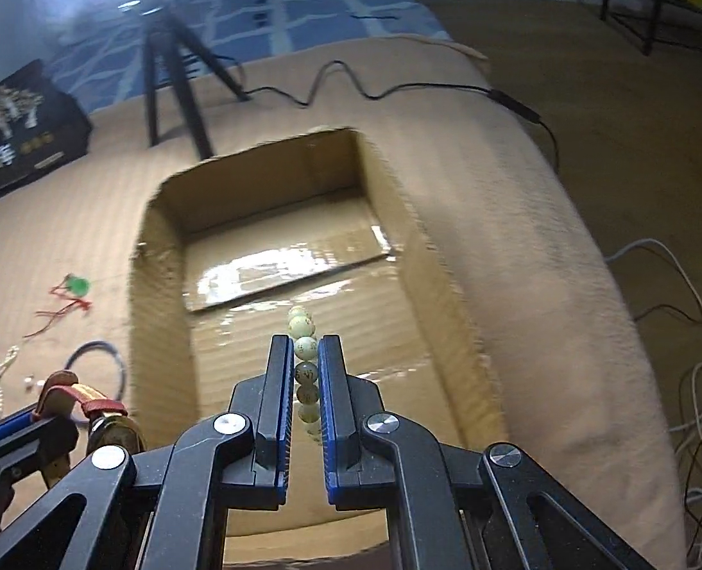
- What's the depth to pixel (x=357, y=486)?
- In camera coordinates, pixel (x=357, y=486) has a depth of 70 millimetres.
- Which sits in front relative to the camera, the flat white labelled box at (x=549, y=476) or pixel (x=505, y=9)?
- I can't spot any flat white labelled box.
